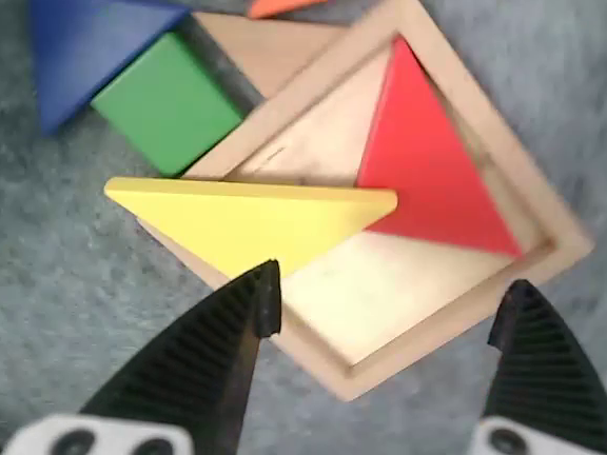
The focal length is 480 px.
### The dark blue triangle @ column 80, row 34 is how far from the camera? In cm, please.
15.7

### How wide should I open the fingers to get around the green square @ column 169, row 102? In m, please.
0.038

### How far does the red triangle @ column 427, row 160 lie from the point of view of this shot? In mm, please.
176

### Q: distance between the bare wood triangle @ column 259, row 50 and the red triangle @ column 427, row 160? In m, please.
0.072

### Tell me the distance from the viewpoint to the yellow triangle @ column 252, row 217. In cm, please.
17.4

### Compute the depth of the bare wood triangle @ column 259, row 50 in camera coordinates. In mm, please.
164

